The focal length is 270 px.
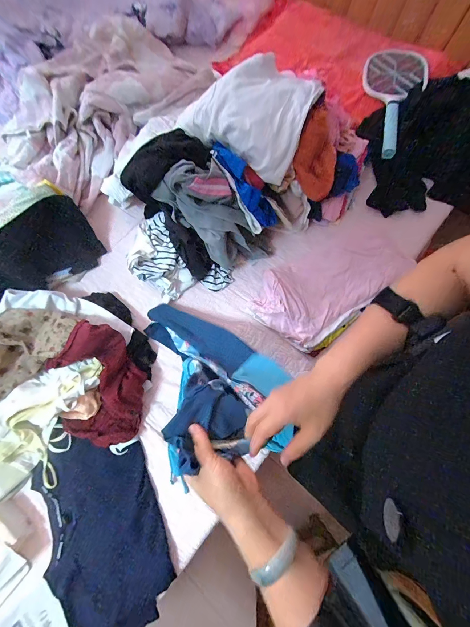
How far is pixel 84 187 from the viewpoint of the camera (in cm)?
80.4

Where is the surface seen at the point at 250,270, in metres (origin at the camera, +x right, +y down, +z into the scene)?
(0.045, -0.122, 0.775)

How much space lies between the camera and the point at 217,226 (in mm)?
658

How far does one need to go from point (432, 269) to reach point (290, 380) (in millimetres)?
254

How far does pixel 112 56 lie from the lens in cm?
98.4

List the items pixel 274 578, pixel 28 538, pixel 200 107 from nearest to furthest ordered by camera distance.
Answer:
pixel 274 578 → pixel 28 538 → pixel 200 107

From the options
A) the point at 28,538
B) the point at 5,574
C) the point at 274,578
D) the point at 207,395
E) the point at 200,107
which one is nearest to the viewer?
the point at 274,578

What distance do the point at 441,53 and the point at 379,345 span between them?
1337 millimetres

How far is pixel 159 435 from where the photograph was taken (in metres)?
0.622

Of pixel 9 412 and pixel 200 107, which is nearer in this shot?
pixel 9 412

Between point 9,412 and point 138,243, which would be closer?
point 9,412

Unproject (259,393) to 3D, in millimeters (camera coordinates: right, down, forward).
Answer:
(38, 125, 426)

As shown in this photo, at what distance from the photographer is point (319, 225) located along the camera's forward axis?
0.805 m

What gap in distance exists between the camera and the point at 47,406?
54.9 centimetres

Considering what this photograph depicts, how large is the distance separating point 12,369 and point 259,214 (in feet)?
2.151

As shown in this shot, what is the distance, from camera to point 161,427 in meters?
0.628

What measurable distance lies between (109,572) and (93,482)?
0.162m

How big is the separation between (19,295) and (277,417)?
27.32 inches

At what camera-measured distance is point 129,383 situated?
600 millimetres

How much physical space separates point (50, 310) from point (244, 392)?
1.680ft

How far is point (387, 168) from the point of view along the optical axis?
845mm

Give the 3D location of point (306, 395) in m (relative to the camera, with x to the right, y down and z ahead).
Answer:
(0.079, 0.091, 0.304)

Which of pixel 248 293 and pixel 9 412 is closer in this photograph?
pixel 9 412
